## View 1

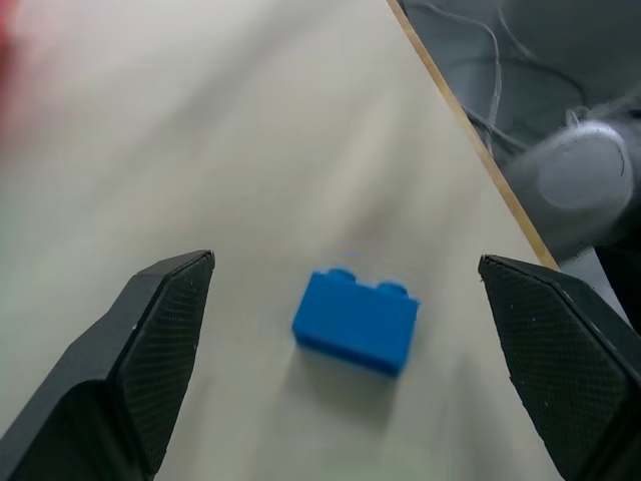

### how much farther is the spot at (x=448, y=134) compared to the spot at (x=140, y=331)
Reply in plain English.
by 10.0 centimetres

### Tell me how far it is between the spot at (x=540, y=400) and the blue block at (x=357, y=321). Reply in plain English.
roughly 5.0 centimetres

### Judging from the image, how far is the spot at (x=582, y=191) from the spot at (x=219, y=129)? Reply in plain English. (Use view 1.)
About 23.8 centimetres apart.

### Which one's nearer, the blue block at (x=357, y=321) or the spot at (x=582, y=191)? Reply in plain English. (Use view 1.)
The nearer one is the blue block at (x=357, y=321).

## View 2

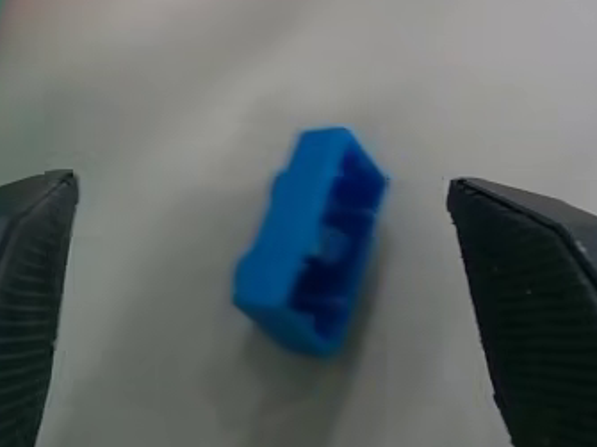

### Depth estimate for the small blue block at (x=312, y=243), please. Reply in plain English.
10.7 centimetres or so.

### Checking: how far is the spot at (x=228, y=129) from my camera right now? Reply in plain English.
Roughly 13.2 centimetres from the viewpoint.

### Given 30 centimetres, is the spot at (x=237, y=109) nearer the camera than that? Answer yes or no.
yes

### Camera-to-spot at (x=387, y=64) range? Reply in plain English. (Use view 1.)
19.1 centimetres from the camera.

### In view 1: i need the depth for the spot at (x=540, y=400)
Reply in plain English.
Looks like 7.6 centimetres.

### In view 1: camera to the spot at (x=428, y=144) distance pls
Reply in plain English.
That's 16.2 centimetres.

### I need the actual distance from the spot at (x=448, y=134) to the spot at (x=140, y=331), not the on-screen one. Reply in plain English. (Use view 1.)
roughly 14.3 centimetres

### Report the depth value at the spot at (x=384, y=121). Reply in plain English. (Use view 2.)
Around 12.9 centimetres.

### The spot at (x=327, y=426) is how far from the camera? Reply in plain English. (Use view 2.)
Maybe 10.8 centimetres.

